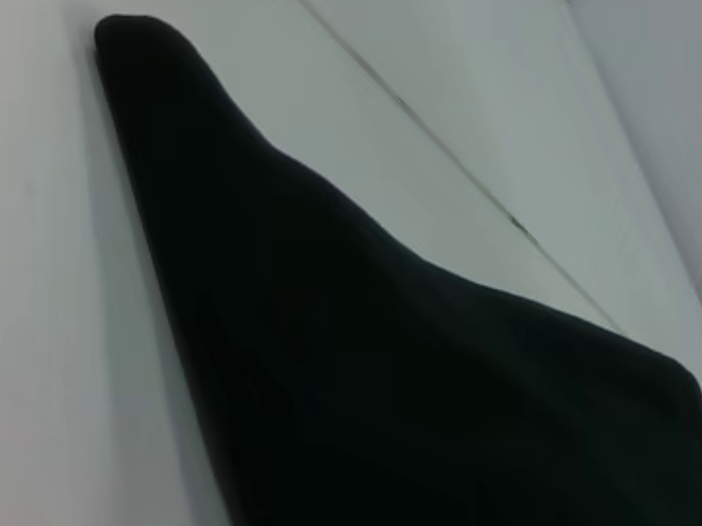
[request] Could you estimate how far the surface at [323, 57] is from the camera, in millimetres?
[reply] approximately 421 mm
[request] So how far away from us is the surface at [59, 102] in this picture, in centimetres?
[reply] approximately 24.3 cm
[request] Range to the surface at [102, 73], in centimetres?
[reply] approximately 26.4 cm
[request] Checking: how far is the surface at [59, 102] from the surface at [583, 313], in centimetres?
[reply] approximately 40.0 cm
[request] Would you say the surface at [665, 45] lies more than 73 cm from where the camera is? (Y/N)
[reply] Y
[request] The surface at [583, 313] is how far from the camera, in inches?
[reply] approximately 23.5 in
